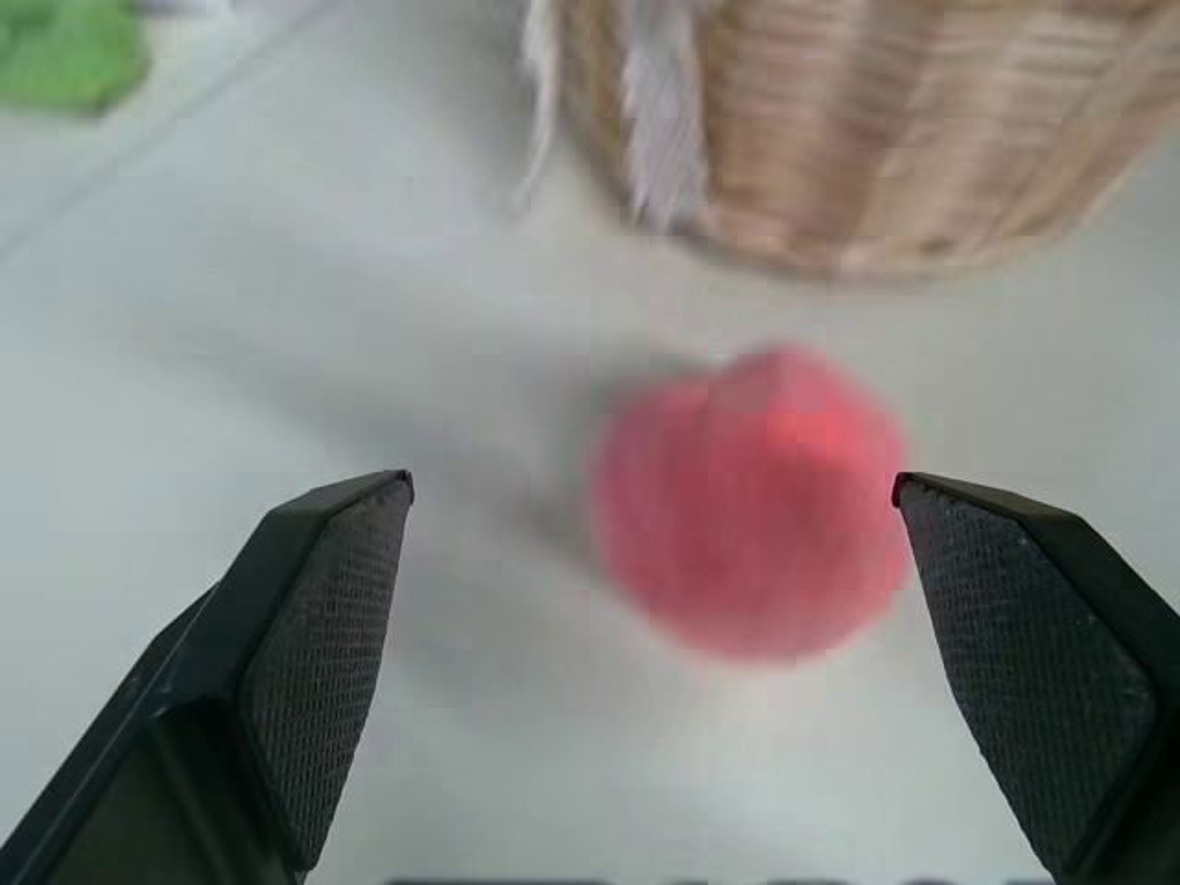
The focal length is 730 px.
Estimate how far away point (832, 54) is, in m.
0.138
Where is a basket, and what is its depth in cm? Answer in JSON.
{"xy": [891, 137], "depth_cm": 15.2}
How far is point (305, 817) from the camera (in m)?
0.067
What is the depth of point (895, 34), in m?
0.133
